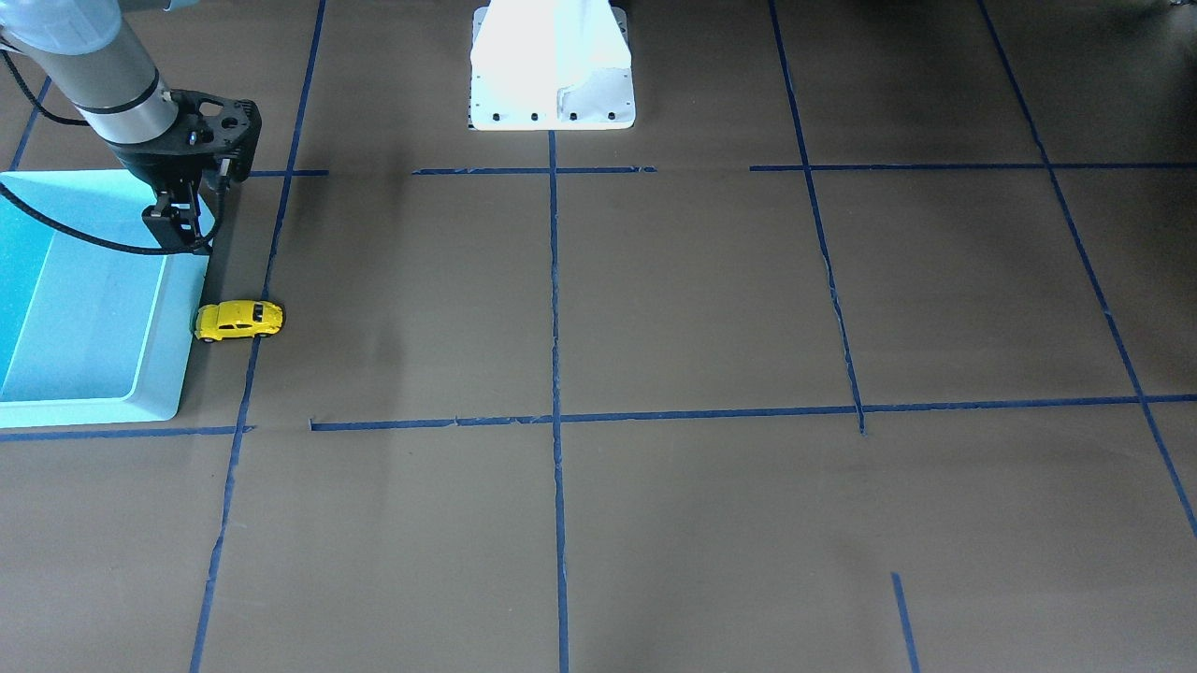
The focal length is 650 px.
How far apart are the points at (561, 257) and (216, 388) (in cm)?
48.6
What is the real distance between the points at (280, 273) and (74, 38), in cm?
43.2
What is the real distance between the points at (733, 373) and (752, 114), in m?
0.46
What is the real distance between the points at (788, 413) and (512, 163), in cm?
55.4
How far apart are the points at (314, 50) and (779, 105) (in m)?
0.78
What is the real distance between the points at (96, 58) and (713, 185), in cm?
75.6
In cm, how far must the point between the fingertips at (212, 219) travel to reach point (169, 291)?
11.5
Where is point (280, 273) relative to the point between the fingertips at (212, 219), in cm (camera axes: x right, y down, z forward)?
1.0, 4.9, 13.9
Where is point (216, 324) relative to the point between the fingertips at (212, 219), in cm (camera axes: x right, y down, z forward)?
-4.1, 12.3, 7.6
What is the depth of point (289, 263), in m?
0.91
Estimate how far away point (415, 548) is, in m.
0.76
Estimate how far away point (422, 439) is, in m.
0.81
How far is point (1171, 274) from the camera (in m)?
0.97
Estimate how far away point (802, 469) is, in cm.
81.7
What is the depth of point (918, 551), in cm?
78.1
